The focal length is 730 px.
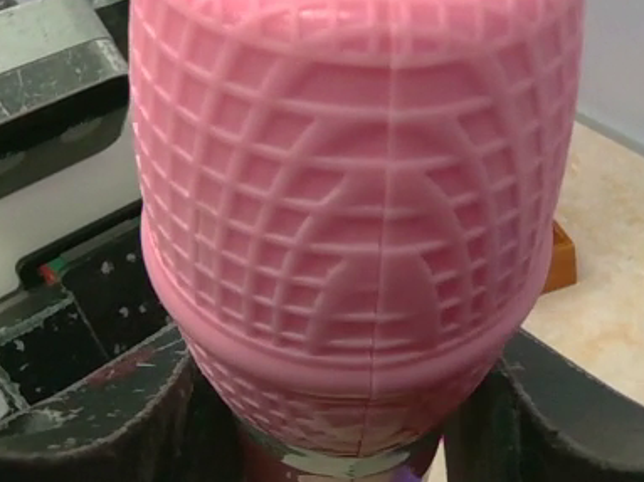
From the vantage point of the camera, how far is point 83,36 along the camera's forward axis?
0.494ft

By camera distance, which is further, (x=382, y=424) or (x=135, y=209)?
(x=135, y=209)

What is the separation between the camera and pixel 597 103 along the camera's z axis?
0.896 m

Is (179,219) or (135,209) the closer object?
(179,219)

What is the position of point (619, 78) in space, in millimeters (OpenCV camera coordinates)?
(359, -196, 841)

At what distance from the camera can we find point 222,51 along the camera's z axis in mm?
58

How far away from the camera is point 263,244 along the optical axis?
0.223 feet

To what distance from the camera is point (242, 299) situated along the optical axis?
74mm

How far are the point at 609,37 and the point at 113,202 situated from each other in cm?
78.4

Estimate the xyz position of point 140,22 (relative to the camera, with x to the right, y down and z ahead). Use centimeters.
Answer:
(-1.6, -2.0, 6.5)

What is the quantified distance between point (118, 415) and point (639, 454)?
0.052m

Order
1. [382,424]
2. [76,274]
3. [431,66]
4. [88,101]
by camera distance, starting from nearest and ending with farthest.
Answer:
[431,66] → [382,424] → [88,101] → [76,274]

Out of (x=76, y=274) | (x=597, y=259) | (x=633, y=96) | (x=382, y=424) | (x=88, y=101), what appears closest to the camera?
(x=382, y=424)

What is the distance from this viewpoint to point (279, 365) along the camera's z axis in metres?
0.078

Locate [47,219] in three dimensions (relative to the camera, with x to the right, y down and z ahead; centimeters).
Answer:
(-6.5, -0.6, 17.9)

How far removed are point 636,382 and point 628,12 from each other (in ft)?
1.412

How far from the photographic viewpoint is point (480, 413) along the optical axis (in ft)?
0.318

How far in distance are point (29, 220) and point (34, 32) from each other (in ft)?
0.159

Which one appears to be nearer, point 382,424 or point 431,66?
point 431,66

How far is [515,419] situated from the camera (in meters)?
0.080

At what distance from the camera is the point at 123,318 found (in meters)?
0.185

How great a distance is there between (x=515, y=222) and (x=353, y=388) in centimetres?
2.4

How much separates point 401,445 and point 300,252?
0.040 m
